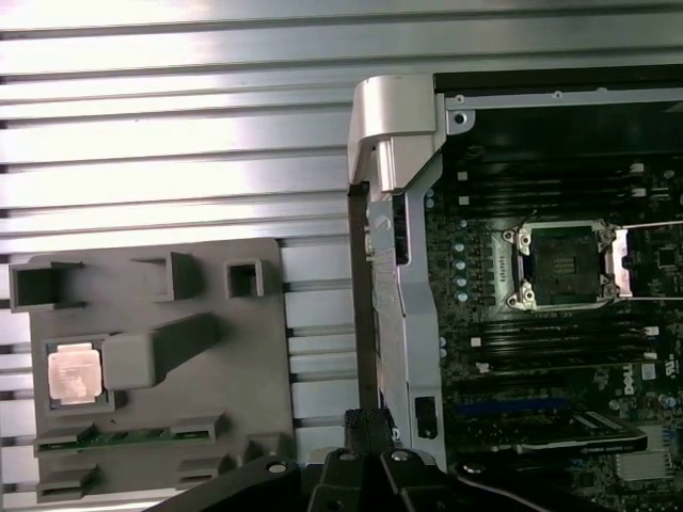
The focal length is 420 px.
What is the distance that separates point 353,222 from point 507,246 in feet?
0.432

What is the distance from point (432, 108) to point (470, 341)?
0.213 m

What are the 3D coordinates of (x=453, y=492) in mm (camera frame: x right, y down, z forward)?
(27, 56, 101)

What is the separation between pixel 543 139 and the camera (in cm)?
28.9

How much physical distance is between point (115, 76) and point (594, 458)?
0.534 metres

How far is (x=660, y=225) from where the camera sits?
361 mm

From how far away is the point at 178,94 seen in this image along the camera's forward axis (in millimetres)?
376

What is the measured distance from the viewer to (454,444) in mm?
292

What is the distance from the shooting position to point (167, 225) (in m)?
0.373

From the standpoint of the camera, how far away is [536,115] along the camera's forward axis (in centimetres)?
22.7

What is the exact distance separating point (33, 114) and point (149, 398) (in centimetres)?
27.3

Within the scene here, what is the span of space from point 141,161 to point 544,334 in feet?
1.250

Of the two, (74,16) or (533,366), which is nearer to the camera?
(533,366)

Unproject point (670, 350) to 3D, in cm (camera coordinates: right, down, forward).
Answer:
(28.4, 7.6, 35.9)

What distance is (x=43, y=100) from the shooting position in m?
0.375

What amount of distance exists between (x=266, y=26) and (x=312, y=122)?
0.097 meters

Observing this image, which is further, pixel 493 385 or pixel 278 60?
pixel 278 60

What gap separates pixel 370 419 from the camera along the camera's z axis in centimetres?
15.3

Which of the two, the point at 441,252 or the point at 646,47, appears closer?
the point at 441,252

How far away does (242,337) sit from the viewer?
0.366 metres

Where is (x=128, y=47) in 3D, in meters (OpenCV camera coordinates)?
(-0.190, -0.193, 0.376)
